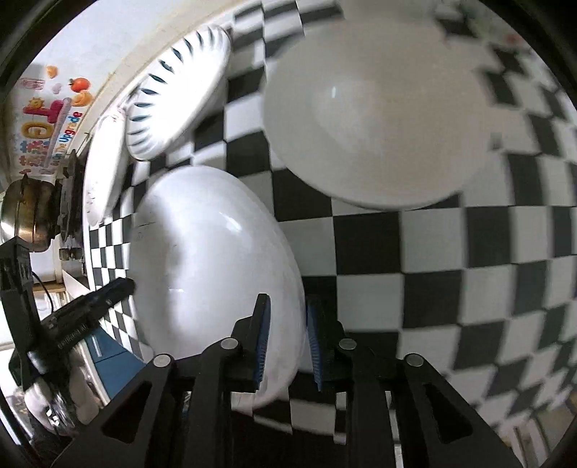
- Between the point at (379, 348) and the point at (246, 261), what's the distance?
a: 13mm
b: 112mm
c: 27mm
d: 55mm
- b
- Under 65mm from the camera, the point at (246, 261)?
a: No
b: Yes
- a
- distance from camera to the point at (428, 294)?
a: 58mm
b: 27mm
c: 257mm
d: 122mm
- d
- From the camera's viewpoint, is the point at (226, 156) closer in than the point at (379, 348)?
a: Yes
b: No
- b
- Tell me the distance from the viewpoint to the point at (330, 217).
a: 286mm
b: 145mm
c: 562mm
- b
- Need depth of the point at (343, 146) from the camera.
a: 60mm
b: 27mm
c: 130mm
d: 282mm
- c
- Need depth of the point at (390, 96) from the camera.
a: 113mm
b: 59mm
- a
